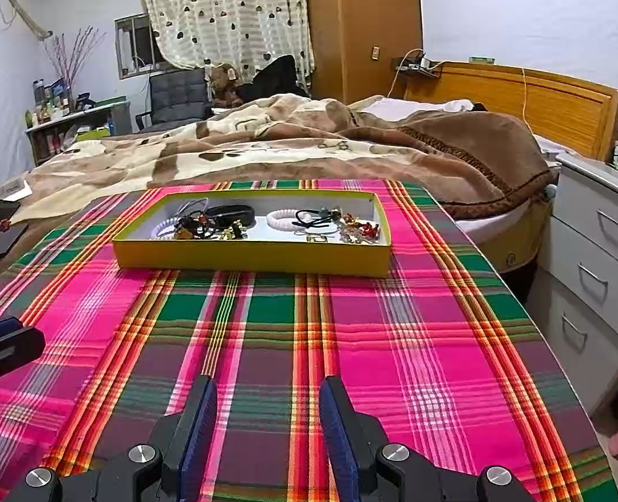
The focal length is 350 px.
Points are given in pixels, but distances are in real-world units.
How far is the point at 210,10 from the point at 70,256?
8.886 feet

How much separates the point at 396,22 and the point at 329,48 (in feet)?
1.614

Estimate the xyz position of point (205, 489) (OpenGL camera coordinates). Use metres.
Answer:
(-0.050, -0.118, -0.141)

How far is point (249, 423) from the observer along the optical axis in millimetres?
182

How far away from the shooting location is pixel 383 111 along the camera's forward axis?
1666 millimetres

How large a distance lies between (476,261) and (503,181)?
1.880ft

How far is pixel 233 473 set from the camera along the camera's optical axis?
0.151 meters

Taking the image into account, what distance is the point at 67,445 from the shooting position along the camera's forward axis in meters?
0.150

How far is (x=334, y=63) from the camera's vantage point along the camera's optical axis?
2083 mm

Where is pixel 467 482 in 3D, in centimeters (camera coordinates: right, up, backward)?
(4.2, -5.5, -6.7)

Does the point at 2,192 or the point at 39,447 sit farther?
the point at 2,192

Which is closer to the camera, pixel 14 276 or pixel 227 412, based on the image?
pixel 227 412

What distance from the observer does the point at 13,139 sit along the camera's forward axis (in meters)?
1.700

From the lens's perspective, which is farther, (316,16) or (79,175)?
(316,16)

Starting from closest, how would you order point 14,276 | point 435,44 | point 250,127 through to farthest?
point 14,276
point 250,127
point 435,44

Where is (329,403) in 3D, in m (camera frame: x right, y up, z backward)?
(0.007, -0.047, -0.102)

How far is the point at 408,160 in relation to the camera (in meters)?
0.989

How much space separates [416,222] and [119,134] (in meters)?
2.459

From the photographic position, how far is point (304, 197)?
44.6cm

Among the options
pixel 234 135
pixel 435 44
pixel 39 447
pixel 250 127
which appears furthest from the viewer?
pixel 435 44

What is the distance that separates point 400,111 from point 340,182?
120.9 cm

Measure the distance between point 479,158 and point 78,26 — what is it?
9.835 feet

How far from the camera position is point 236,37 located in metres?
2.384
